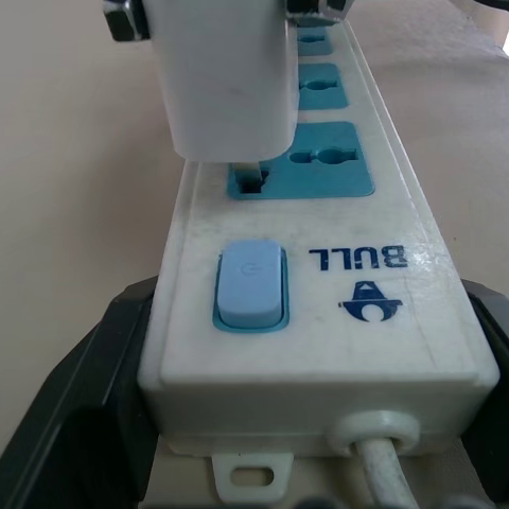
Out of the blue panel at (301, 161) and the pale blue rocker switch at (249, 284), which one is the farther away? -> The blue panel.
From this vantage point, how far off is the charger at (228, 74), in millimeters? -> 68 mm.
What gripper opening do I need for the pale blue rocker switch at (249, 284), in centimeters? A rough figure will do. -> 1 cm.
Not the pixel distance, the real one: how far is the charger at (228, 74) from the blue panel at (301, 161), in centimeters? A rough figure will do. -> 4 cm.
